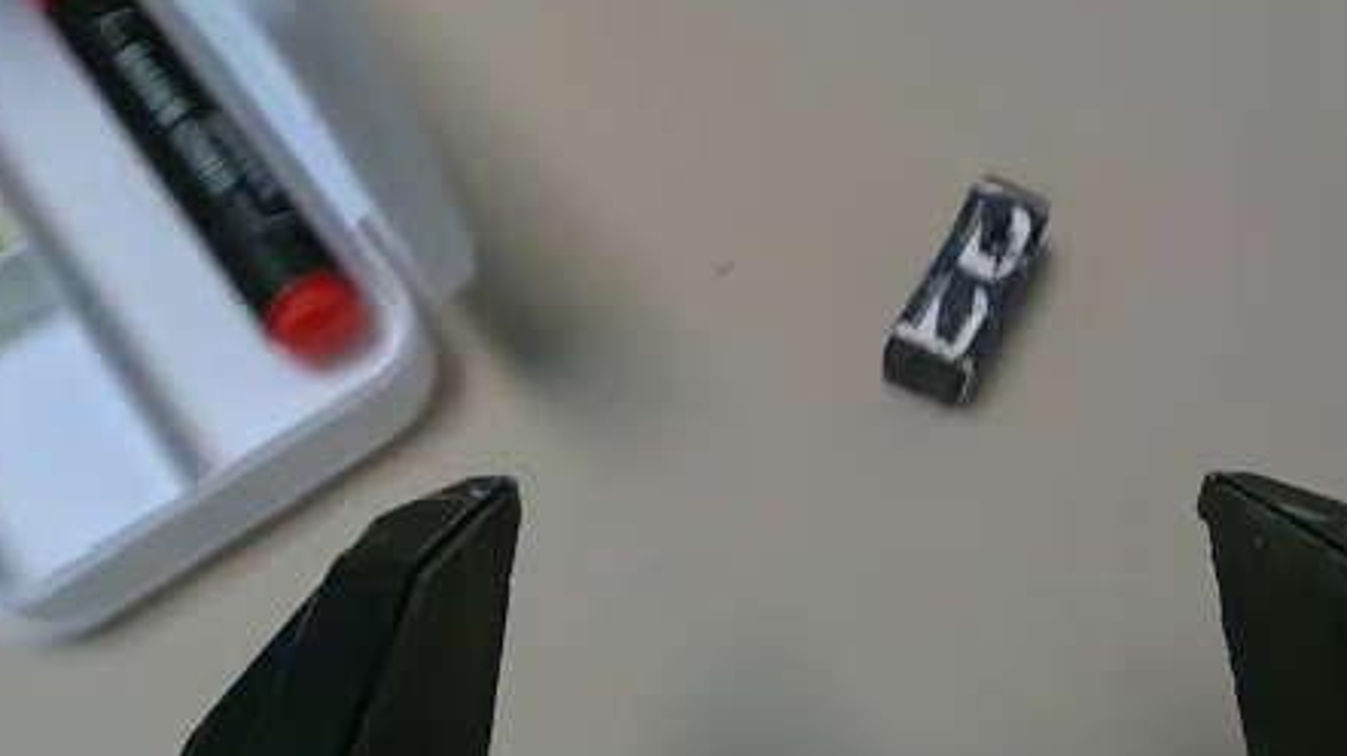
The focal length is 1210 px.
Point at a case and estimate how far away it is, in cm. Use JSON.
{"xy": [74, 419], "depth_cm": 20.6}
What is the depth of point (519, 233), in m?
0.232
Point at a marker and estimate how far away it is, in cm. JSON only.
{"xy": [272, 254], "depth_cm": 20.7}
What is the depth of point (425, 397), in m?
0.213
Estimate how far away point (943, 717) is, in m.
0.196
